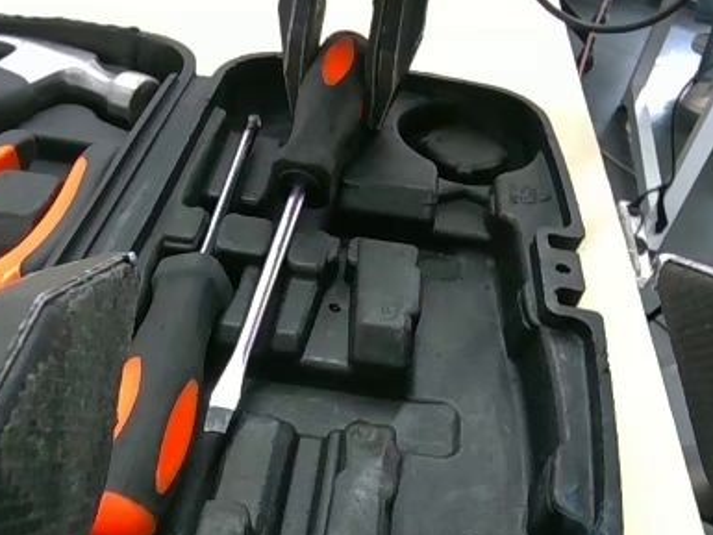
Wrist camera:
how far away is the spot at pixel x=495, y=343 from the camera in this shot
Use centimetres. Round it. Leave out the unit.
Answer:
23
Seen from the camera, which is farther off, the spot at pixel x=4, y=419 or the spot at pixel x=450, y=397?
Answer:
spot at pixel x=450, y=397
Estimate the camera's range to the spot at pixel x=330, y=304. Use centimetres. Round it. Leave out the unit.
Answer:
23
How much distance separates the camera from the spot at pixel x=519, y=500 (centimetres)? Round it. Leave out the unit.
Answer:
19
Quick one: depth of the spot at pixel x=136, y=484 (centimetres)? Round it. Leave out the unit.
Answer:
16
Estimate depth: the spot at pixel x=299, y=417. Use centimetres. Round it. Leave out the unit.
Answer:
20
